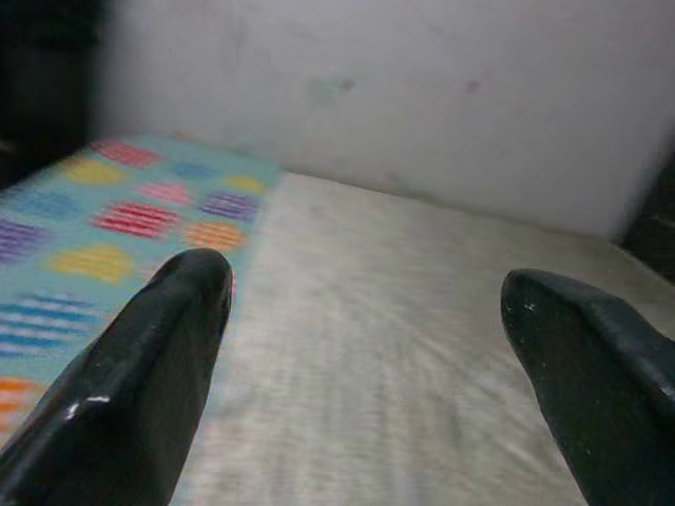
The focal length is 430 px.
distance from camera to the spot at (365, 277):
34.5 inches
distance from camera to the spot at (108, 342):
2.5 inches
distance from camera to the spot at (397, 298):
32.9 inches
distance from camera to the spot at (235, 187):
44.5 inches
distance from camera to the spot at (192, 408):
3.2 inches
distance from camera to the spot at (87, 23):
41.4 inches
